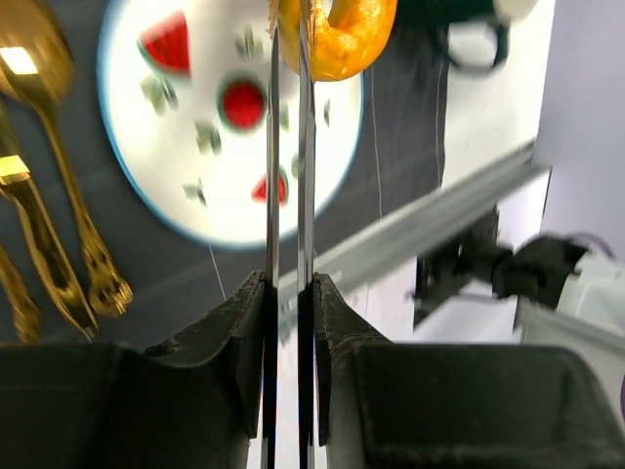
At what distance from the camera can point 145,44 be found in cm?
22.0

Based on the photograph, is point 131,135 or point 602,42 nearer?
point 131,135

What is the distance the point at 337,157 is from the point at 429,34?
0.168 metres

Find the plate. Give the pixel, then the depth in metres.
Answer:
[196,166], 0.264 metres

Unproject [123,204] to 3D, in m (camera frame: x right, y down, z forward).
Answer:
(-0.116, -0.021, 0.243)

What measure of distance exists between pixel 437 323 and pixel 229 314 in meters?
0.545

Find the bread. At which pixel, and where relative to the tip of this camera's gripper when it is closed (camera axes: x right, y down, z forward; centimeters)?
[352,40], offset (3.1, -12.3, 5.5)

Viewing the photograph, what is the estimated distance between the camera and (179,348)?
76 mm

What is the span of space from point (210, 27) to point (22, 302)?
20.2 centimetres

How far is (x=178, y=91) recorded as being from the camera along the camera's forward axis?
0.242 metres

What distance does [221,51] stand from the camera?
0.827 feet

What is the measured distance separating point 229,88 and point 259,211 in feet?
0.307

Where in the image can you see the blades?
(273, 107)

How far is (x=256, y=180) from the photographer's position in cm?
29.7

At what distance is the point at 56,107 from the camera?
0.205 m

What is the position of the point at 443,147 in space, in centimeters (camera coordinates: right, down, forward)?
(16.6, -10.9, 45.8)

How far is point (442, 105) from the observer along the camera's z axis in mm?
432

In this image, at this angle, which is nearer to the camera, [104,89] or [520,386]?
[520,386]

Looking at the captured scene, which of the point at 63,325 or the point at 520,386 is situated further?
the point at 63,325

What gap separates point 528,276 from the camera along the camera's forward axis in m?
0.453
